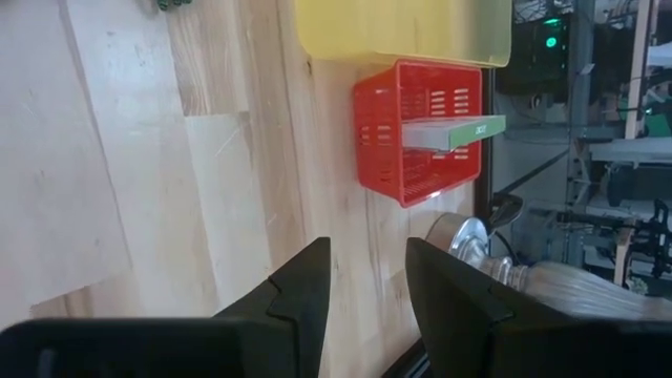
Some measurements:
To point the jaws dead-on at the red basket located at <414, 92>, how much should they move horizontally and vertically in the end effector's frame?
right by 72 mm; up by 26 mm
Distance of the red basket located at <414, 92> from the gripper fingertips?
291 mm
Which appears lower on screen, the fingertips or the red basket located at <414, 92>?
the fingertips
